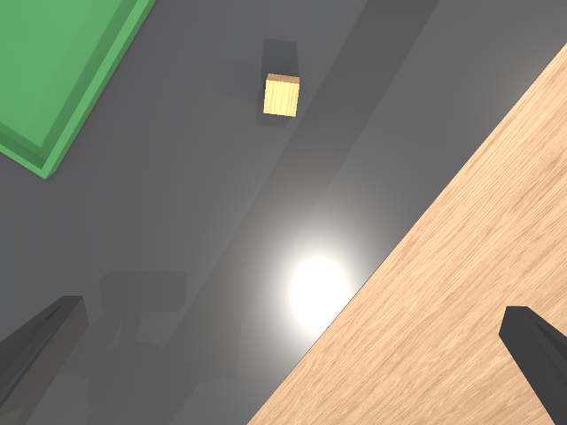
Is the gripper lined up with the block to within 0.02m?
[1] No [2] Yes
2
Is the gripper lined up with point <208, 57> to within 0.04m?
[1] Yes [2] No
2
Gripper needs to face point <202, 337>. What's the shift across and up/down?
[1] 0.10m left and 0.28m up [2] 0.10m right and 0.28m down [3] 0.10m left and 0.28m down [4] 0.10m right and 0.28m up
3
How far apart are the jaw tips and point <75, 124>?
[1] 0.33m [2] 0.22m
1
